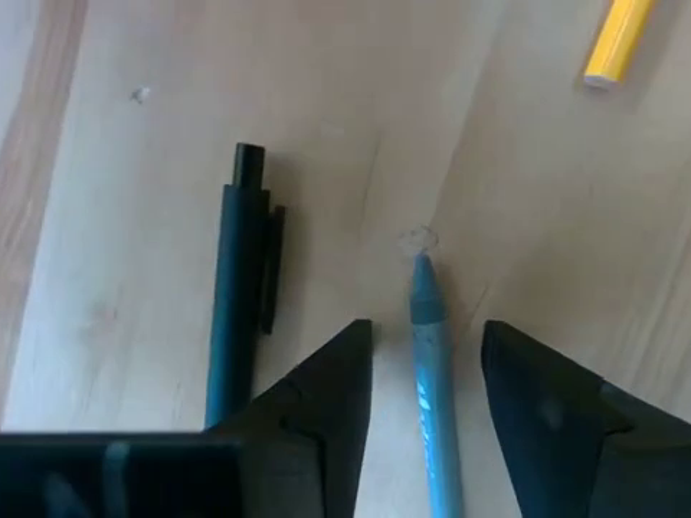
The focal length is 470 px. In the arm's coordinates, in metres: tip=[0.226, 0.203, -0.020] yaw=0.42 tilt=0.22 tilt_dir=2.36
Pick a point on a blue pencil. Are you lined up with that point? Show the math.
Blue pencil: at (432, 377)
Where the gripper would land: (436, 344)
Offset right in the picture: about -0.001 m
Offset up in the picture: about -0.005 m
Picture right, in the arm's axes = (cos(yaw), sin(yaw)) = (cos(0.42), sin(0.42)) = (0.913, 0.408)
Picture up, in the arm's axes = (-sin(yaw), cos(yaw)) = (-0.408, 0.913)
Move = offset right * picture right + offset up * picture up = -0.001 * (0.913, 0.408) + (-0.005) * (-0.408, 0.913) = (0.001, -0.005) m
Target = tip + move = (0.226, 0.203) + (0.001, -0.005) = (0.227, 0.198) m
Distance to move = sqrt(0.001^2 + (-0.005)^2) = 0.005 m
Lined up (within 0.02 m)? 0.005 < 0.02, so yes
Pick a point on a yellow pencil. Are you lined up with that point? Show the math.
Yellow pencil: at (615, 41)
Where the gripper would land: (436, 344)
Offset right in the picture: about 0.034 m
Offset up in the picture: about 0.064 m
Picture right, in the arm's axes = (cos(yaw), sin(yaw)) = (cos(0.42), sin(0.42)) = (0.913, 0.408)
Picture up, in the arm's axes = (-sin(yaw), cos(yaw)) = (-0.408, 0.913)
Move = offset right * picture right + offset up * picture up = 0.034 * (0.913, 0.408) + 0.064 * (-0.408, 0.913) = (0.005, 0.072) m
Target = tip + move = (0.226, 0.203) + (0.005, 0.072) = (0.231, 0.275) m
Distance to move = sqrt(0.005^2 + 0.072^2) = 0.072 m
Lined up (within 0.02 m)? 0.072 >= 0.02, so no
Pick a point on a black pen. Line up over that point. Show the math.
Black pen: at (236, 294)
Where the gripper would land: (436, 344)
Offset right in the picture: about -0.042 m
Offset up in the picture: about 0.014 m
Picture right, in the arm's axes = (cos(yaw), sin(yaw)) = (cos(0.42), sin(0.42)) = (0.913, 0.408)
Picture up, in the arm's axes = (-sin(yaw), cos(yaw)) = (-0.408, 0.913)
Move = offset right * picture right + offset up * picture up = -0.042 * (0.913, 0.408) + 0.014 * (-0.408, 0.913) = (-0.044, -0.004) m
Target = tip + move = (0.226, 0.203) + (-0.044, -0.004) = (0.182, 0.199) m
Distance to move = sqrt((-0.044)^2 + (-0.004)^2) = 0.044 m
Lined up before the move (within 0.02 m)? 0.044 >= 0.02, so no
